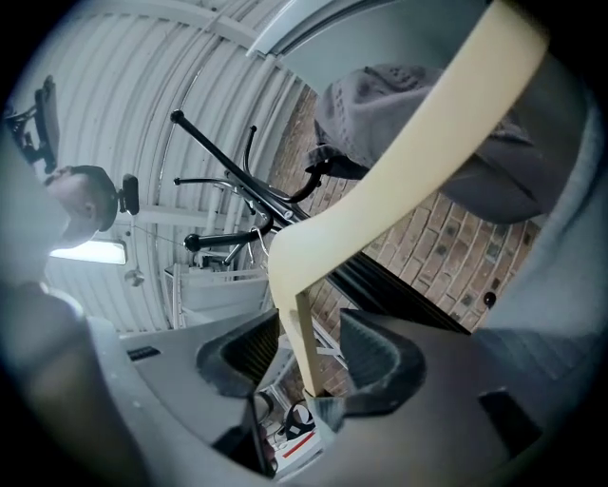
How far is the clothing at (377, 119) from where the picture was taken (cm)? Answer in JSON.
=> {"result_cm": 6}
The spot at pixel (193, 155) closer than the spot at pixel (412, 243)? Answer in JSON.
=> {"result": false}
For this image, determine the depth of the spot at pixel (373, 137). (Unit: cm) Answer in JSON.
=> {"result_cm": 7}
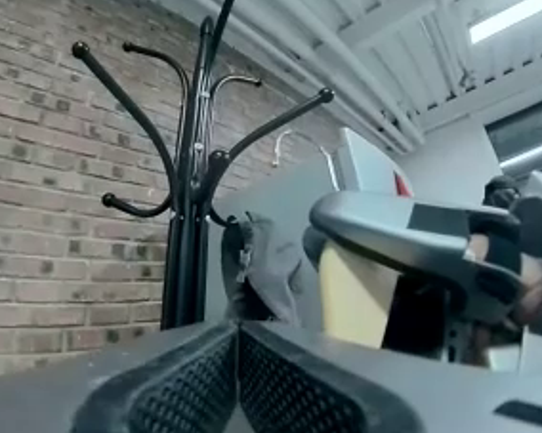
How far is the spot at pixel (346, 0) from where the picture was taken (cm)? Answer in JSON.
=> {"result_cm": 160}
The rack at (191, 203) closer than the spot at pixel (443, 37)? Answer in JSON.
=> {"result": true}
For this image, determine the depth of the spot at pixel (136, 184). (Unit: cm) Answer in JSON.
=> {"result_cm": 83}
